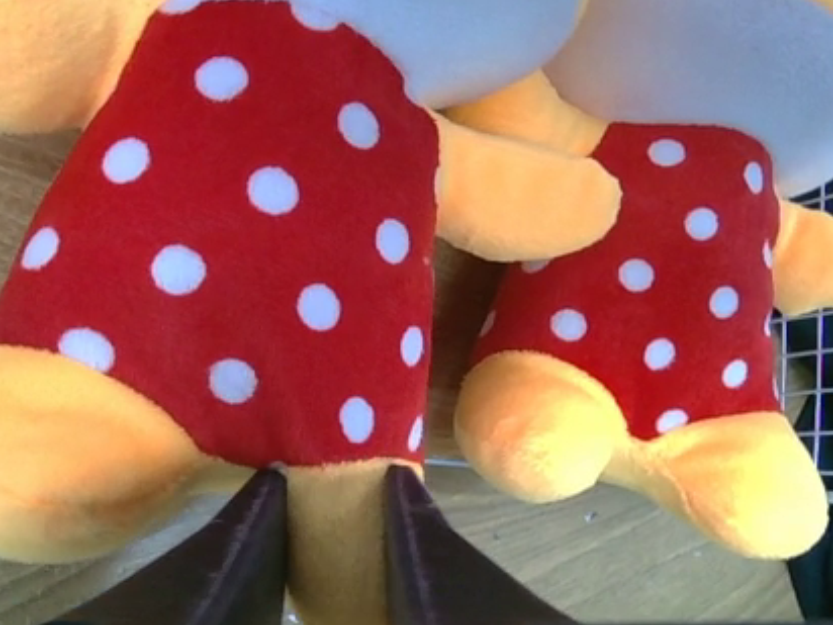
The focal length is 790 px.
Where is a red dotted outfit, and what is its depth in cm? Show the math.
Position in the image: (231, 237)
Opposite edges: (182, 426), (373, 44)
Span in pixels = sqrt((373 - 182)^2 + (426 - 44)^2) = 427 px
True span ≈ 7.4 cm
Distance from the camera = focal length * true span / span in pixels = 790 * 7.4 / 427 = 13.7 cm
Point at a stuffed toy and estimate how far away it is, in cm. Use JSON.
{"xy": [724, 69], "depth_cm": 18.8}
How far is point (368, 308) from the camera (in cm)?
13.6
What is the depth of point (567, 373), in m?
0.187
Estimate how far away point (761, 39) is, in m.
0.186
